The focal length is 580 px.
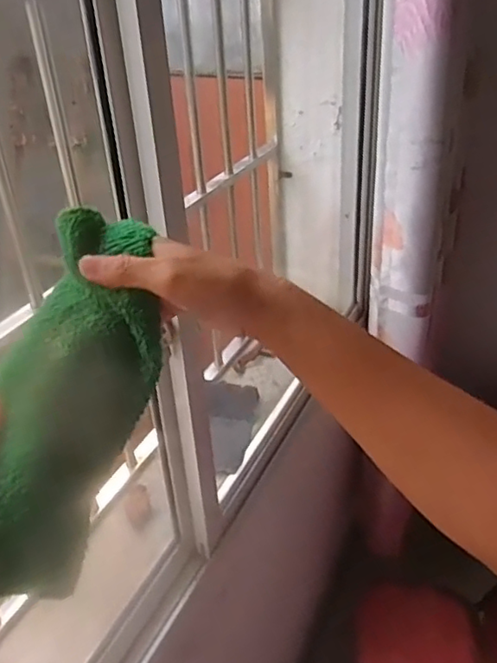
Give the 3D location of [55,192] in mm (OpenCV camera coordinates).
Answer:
(-300, -217, 866)

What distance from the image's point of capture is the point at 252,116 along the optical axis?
54.49 inches

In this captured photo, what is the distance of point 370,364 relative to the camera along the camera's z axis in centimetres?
36.9

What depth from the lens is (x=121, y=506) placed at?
3.926ft

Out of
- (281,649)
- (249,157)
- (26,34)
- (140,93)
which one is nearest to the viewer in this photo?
(140,93)

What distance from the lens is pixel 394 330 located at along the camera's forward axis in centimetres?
150.5

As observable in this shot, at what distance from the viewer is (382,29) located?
1171mm

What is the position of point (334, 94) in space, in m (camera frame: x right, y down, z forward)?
(0.206, -0.571, 1.352)

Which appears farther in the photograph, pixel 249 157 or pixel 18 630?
pixel 249 157

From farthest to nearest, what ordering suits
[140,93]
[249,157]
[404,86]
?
[249,157] > [404,86] > [140,93]

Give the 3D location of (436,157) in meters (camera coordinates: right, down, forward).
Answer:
(0.403, -0.375, 1.239)

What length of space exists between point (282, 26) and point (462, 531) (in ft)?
4.20

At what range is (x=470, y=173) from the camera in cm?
177.4

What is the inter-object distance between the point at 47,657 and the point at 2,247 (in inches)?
26.08

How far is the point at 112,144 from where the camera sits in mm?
627

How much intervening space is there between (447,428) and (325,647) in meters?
1.80

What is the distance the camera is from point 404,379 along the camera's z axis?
0.36 metres

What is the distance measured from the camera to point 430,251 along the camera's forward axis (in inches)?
53.98

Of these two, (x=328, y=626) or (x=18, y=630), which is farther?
(x=328, y=626)

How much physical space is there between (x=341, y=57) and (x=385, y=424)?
3.715ft

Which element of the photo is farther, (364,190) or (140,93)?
(364,190)

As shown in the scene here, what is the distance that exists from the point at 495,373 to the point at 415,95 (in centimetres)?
115.3

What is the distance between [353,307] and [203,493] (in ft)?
2.74
